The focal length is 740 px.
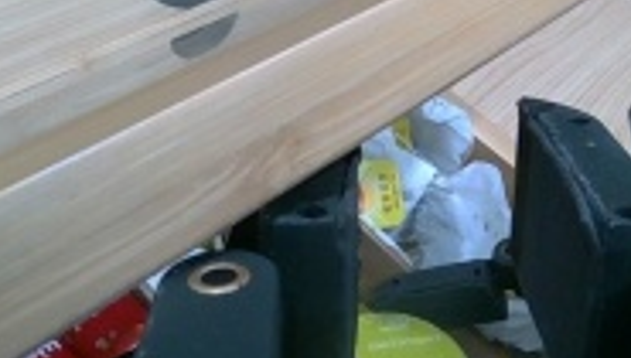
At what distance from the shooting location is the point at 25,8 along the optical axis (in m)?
0.41

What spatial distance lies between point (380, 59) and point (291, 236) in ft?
0.08

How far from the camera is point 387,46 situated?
8.9 cm

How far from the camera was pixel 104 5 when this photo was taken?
42.4 centimetres

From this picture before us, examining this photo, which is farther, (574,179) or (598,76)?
(598,76)

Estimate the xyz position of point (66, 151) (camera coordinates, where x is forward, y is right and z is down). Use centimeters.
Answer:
(7.2, -2.4, -0.3)

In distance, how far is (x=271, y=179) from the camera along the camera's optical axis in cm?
8.3

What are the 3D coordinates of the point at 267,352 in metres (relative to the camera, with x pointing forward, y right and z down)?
(0.062, -0.004, 0.014)

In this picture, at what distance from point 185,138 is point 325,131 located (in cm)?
1.7

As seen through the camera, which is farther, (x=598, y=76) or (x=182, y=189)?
(x=598, y=76)

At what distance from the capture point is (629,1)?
0.50m

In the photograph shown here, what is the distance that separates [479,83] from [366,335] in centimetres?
23.4

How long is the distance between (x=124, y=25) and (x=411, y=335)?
26.7 centimetres

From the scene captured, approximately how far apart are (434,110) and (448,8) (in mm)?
207

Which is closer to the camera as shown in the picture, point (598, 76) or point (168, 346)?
point (168, 346)

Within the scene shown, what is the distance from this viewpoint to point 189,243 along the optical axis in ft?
0.26

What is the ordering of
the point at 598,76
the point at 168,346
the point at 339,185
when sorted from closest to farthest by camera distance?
the point at 168,346 → the point at 339,185 → the point at 598,76

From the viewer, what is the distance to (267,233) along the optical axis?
81 mm

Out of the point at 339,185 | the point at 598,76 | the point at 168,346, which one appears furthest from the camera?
the point at 598,76

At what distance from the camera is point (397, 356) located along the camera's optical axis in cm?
22.2

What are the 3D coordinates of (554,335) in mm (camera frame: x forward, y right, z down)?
(85, 28, 18)

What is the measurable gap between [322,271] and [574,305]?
0.03m

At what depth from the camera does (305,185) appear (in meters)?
0.09
